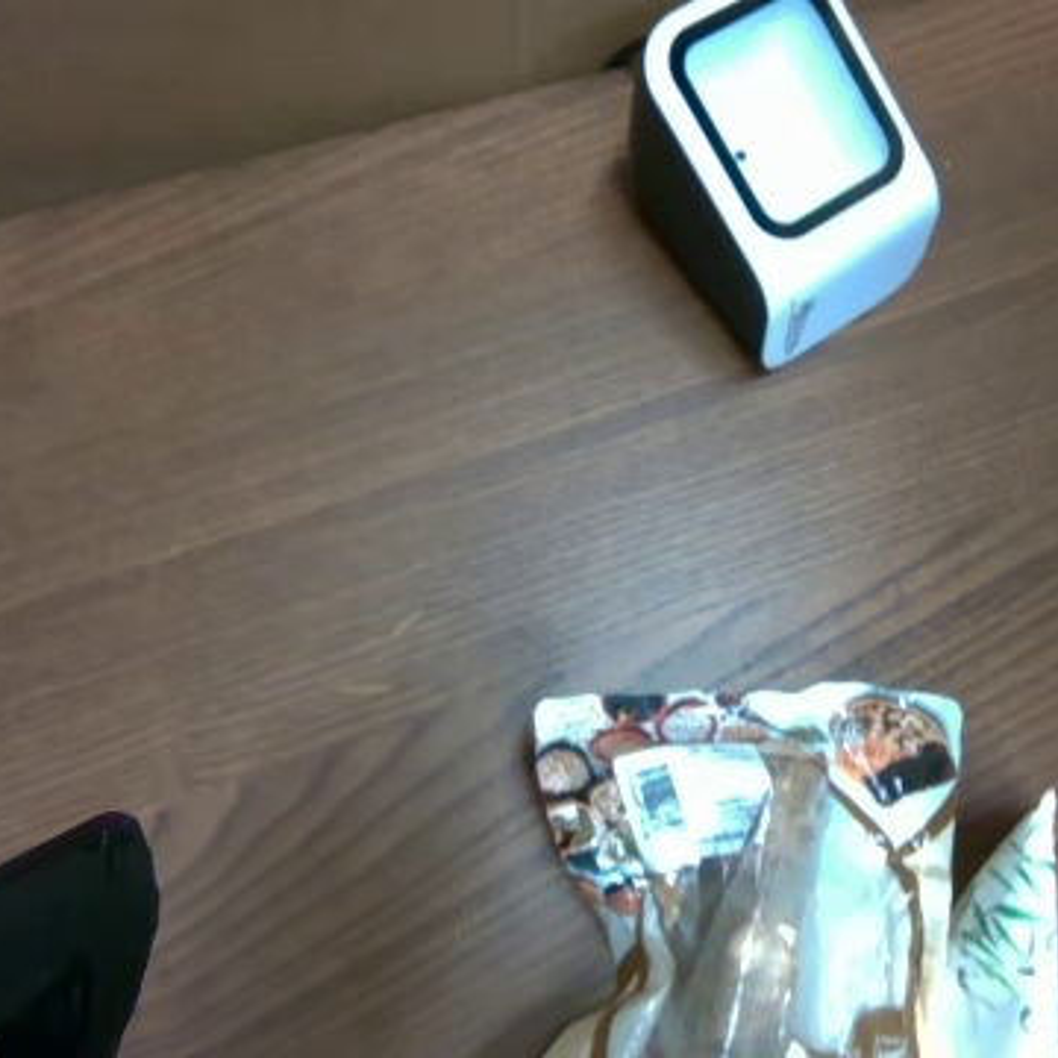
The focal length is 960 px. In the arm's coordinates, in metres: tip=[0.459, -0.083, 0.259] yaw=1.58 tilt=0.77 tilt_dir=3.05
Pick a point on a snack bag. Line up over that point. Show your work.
Snack bag: pixel (747, 809)
Going straight down, the gripper lands at: (567, 847)
Offset right in the picture ≈ 0.057 m
Offset up in the picture ≈ 0.012 m
Picture right, in the arm's axes = (cos(yaw), sin(yaw)) = (cos(1.58), sin(1.58)) = (-0.009, 1.000)
Picture up, in the arm's axes = (-sin(yaw), cos(yaw)) = (-1.000, -0.009)
Move = offset right · picture right + offset up · picture up = 0.057 · (-0.009, 1.000) + 0.012 · (-1.000, -0.009) = (-0.013, 0.057) m
New position = tip + move = (0.459, -0.083) + (-0.013, 0.057) = (0.446, -0.026) m
Length of the move = √((-0.013)² + 0.057²) = 0.058 m
Already lined up (within 0.02 m)? 0.058 ≥ 0.02, so no
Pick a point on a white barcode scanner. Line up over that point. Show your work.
White barcode scanner: pixel (789, 192)
Going straight down, the gripper lands at: (567, 847)
Offset right in the picture ≈ 0.070 m
Offset up in the picture ≈ 0.229 m
Picture right, in the arm's axes = (cos(yaw), sin(yaw)) = (cos(1.58), sin(1.58)) = (-0.009, 1.000)
Picture up, in the arm's axes = (-sin(yaw), cos(yaw)) = (-1.000, -0.009)
Move = offset right · picture right + offset up · picture up = 0.070 · (-0.009, 1.000) + 0.229 · (-1.000, -0.009) = (-0.230, 0.068) m
New position = tip + move = (0.459, -0.083) + (-0.230, 0.068) = (0.229, -0.015) m
Length of the move = √((-0.230)² + 0.068²) = 0.240 m
Already lined up (within 0.02 m)? 0.240 ≥ 0.02, so no
